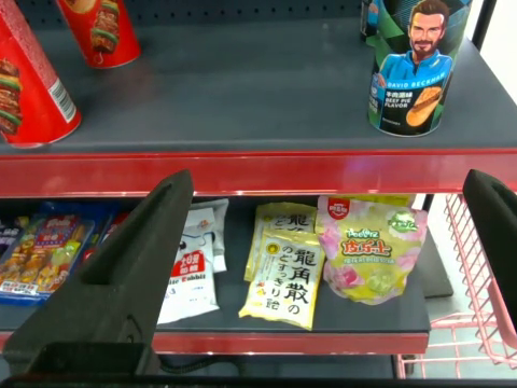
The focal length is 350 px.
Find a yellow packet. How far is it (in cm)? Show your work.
Position in the image: (291, 264)
Opposite edges: (275, 321), (292, 232)
Size in pixels = sqrt((292 - 275)**2 + (321 - 232)**2) = 91 px
Actual size ~ 18.4 cm
Depth = focal length * actual size / size in pixels = 350 * 18.4 / 91 = 70.8 cm
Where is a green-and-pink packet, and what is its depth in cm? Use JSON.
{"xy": [371, 248], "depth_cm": 60.7}
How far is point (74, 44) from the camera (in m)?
0.486
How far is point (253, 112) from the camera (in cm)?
34.3
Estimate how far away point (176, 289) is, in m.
0.672
